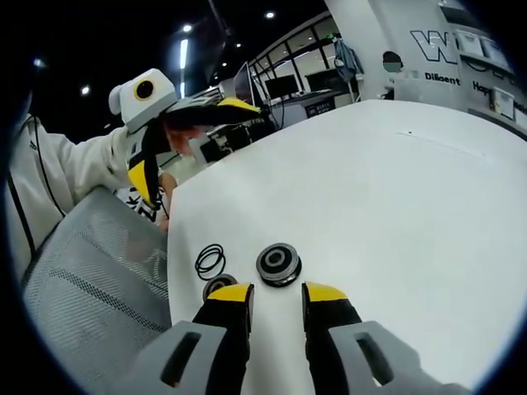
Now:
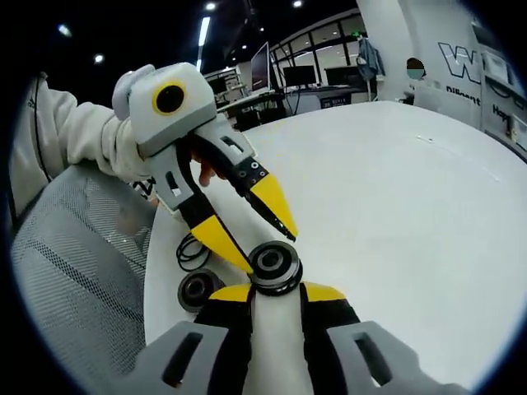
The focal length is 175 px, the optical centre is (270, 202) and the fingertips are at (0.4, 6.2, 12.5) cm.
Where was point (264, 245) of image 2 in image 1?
[271, 248]
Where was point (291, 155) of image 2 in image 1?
[283, 168]
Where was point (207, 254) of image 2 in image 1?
[222, 263]
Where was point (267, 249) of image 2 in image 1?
[272, 250]
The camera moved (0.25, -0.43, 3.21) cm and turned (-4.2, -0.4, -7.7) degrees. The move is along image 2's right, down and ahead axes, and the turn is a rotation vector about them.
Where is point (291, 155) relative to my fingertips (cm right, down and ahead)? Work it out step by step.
Same point in image 1: (283, 168)
Lens distortion: small
Without the rotation = (283, 168) rotated by (4.2, 0.4, 7.7) degrees = (290, 157)
Shift in y = 157 - 155 = 2 px, too small to triangulate
Estimated depth ≈ 32.0 cm
Right of the camera ≈ 3.8 cm
Down from the camera ≈ -9.0 cm
Offset = (right, down, depth) - fingertips = (3.8, -9.0, 32.0) - (0.4, 6.2, 12.5) = (3.4, -15.2, 19.5) cm
Would closing now pinch that exact spot? no
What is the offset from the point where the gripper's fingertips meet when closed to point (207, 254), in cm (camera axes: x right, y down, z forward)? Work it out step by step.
Same point in image 1: (222, 263)
Lens distortion: small
Without the rotation = (222, 263) rotated by (4.2, 0.4, 7.7) degrees = (218, 242)
Shift in y = 242 - 254 = -12 px
Pixels from centre = 242 - 202 = 40 px
Depth = (focal length × move down - pixels from centre × move ahead) / shift = (175 × (-0.43) - 40 × 3.21) / (-12) = (-75.25 - 128.4) / (-12) = -203.65 / (-12) = 17.0 cm
Right of the camera ≈ -6.7 cm
Down from the camera ≈ 5.4 cm
Offset = (right, down, depth) - fingertips = (-6.7, 5.4, 17.0) - (0.4, 6.2, 12.5) = (-7.1, -0.8, 4.5) cm
Would closing now pinch that exact spot? no
